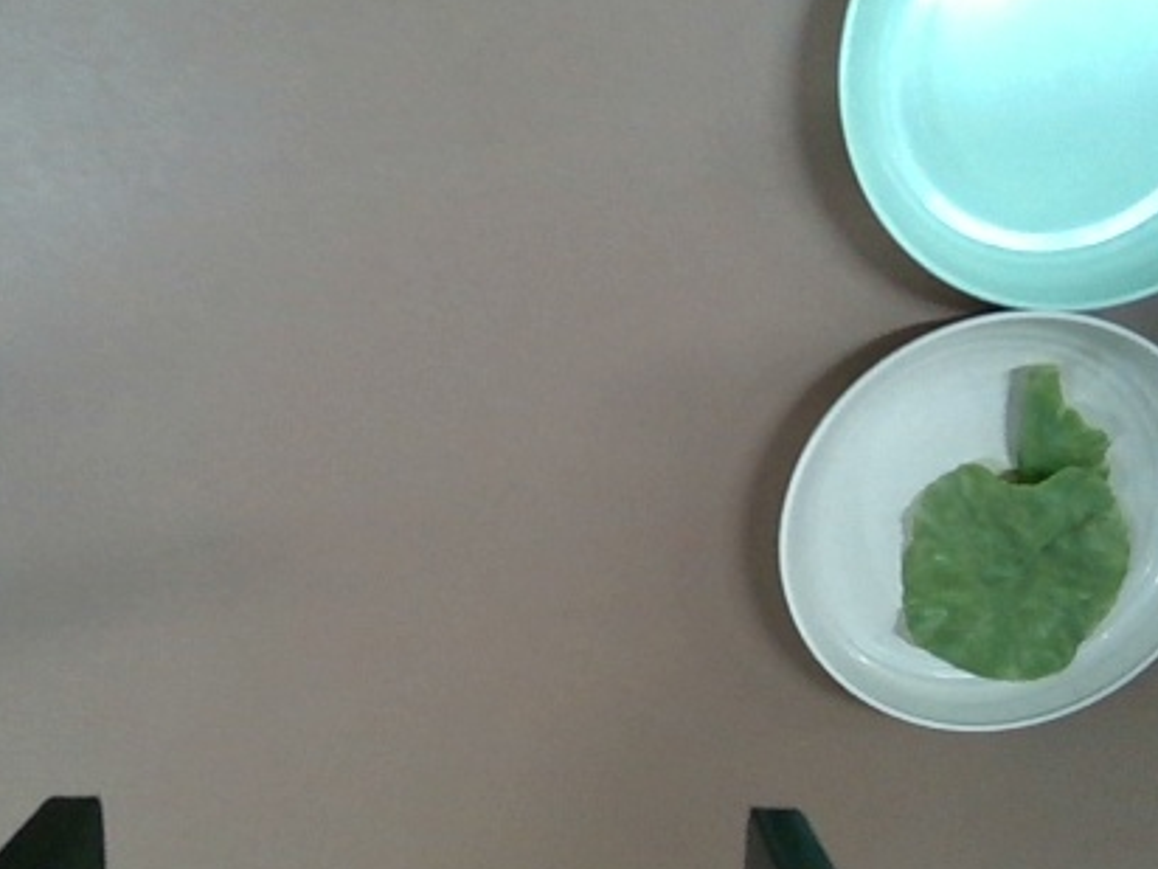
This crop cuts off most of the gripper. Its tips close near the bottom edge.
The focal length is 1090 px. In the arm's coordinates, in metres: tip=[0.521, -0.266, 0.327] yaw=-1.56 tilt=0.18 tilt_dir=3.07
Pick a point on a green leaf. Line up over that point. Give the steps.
Green leaf: at (1013, 563)
Where the gripper would land: (482, 389)
Gap right in the image: about 0.241 m
Gap up in the image: about -0.083 m
Image right, in the arm's axes = (cos(yaw), sin(yaw)) = (cos(-1.56), sin(-1.56)) = (0.011, -1.000)
Image up, in the arm's axes = (-sin(yaw), cos(yaw)) = (1.000, 0.011)
Move = gap right * image right + gap up * image up = 0.241 * (0.011, -1.000) + (-0.083) * (1.000, 0.011) = (-0.080, -0.242) m
Goal = tip + move = (0.521, -0.266) + (-0.080, -0.242) = (0.441, -0.508) m
Length of the move = sqrt((-0.080)^2 + (-0.242)^2) = 0.255 m
Lined up already (within 0.02 m)? 0.255 >= 0.02, so no
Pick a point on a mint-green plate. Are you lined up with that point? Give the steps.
Mint-green plate: at (1100, 29)
Where the gripper would land: (482, 389)
Gap right in the image: about 0.253 m
Gap up in the image: about 0.146 m
Image right, in the arm's axes = (cos(yaw), sin(yaw)) = (cos(-1.56), sin(-1.56)) = (0.011, -1.000)
Image up, in the arm's axes = (-sin(yaw), cos(yaw)) = (1.000, 0.011)
Move = gap right * image right + gap up * image up = 0.253 * (0.011, -1.000) + 0.146 * (1.000, 0.011) = (0.149, -0.251) m
Goal = tip + move = (0.521, -0.266) + (0.149, -0.251) = (0.670, -0.517) m
Length of the move = sqrt(0.149^2 + (-0.251)^2) = 0.292 m
Lined up (within 0.02 m)? 0.292 >= 0.02, so no
